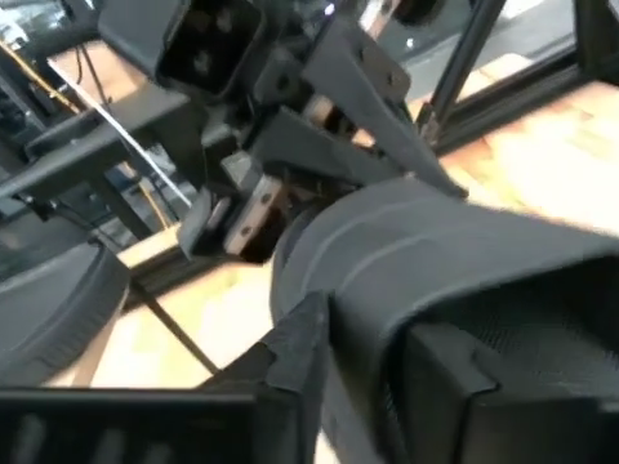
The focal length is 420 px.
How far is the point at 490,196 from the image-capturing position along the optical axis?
1.317ft

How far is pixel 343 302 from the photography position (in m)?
0.09

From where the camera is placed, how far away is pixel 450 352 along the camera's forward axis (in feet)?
0.23

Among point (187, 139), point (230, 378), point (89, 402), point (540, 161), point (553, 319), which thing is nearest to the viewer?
point (89, 402)

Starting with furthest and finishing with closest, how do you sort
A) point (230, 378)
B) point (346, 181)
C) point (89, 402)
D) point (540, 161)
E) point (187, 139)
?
1. point (187, 139)
2. point (540, 161)
3. point (346, 181)
4. point (230, 378)
5. point (89, 402)

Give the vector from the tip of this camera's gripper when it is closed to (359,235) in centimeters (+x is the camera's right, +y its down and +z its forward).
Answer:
(0.1, -1.9, 0.3)

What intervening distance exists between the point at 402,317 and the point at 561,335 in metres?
0.04

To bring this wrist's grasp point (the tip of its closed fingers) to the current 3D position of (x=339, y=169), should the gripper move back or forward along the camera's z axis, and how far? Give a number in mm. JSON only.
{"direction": "forward", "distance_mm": 64}

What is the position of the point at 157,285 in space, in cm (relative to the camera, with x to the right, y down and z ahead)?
(-19.5, 6.9, 54.0)

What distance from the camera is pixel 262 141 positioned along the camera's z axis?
18.2cm

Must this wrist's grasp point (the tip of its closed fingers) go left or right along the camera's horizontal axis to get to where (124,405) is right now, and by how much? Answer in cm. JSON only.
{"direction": "left", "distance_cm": 2.8}

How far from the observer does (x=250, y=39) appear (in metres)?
0.18

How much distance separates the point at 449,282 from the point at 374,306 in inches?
0.62

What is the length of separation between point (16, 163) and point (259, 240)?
2.879ft

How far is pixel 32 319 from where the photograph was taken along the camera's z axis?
0.22m

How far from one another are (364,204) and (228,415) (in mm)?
100

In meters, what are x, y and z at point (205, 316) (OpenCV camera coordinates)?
(-0.115, 0.094, 0.463)

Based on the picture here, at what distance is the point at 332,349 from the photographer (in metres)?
0.10

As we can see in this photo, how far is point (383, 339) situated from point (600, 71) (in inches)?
21.08

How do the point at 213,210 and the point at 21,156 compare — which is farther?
the point at 21,156

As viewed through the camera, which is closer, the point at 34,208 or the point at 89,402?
the point at 89,402

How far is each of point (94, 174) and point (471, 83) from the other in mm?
696

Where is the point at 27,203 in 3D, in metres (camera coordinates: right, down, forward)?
(-0.579, -0.059, 0.863)

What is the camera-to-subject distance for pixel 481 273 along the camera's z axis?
0.264 feet

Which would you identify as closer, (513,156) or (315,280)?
(315,280)

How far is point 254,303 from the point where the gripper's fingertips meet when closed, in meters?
0.34

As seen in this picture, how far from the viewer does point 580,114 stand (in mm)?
437
